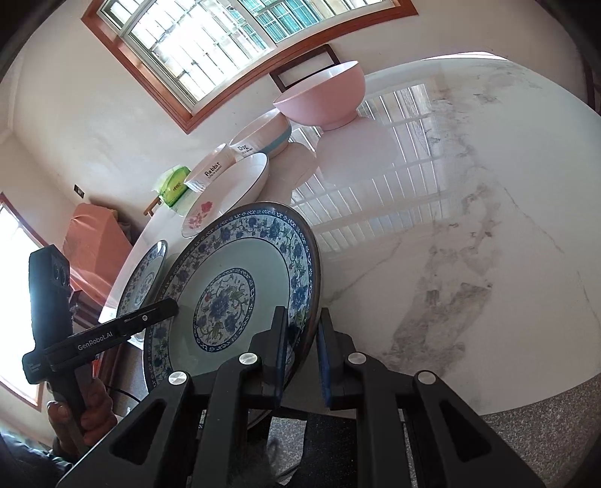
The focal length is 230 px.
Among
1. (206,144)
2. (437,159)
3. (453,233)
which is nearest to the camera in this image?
(453,233)

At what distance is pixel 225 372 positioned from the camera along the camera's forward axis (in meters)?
0.07

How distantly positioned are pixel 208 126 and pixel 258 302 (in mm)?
1453

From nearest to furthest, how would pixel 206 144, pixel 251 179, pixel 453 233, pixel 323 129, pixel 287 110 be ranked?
1. pixel 453 233
2. pixel 287 110
3. pixel 323 129
4. pixel 251 179
5. pixel 206 144

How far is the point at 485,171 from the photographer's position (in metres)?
0.13

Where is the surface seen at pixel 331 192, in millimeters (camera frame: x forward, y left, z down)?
(221, -32, -62)

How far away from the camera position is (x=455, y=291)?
0.353 ft

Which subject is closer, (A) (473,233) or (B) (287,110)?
(A) (473,233)

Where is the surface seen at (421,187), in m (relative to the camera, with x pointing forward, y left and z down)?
(0.163, -0.098, -0.055)

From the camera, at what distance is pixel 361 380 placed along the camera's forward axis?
68 mm

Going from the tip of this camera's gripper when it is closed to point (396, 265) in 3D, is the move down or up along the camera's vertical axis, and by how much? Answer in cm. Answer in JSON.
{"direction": "up", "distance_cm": 3.0}

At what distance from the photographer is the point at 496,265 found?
0.10 metres

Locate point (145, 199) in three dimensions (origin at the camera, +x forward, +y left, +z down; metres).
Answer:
(1.784, 1.457, -0.527)

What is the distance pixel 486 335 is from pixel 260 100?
1.36 metres

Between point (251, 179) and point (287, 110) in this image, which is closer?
point (287, 110)

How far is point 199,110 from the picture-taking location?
1.17 m

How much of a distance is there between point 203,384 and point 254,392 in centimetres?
1.9

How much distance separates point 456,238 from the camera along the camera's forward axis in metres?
0.12

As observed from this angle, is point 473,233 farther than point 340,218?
No

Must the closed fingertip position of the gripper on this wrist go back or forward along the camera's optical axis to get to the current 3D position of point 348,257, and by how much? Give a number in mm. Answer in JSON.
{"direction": "forward", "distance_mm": 36}

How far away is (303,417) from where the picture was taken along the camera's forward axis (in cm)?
11.4

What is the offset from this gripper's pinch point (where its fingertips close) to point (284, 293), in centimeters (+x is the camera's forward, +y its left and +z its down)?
(2.0, 1.1, -1.1)

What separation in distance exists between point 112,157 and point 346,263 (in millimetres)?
2254

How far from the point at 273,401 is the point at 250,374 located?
0.01m

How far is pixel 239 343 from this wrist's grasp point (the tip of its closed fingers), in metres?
0.06

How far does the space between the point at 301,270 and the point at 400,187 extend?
0.365 feet

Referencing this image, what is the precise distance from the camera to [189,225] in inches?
13.31
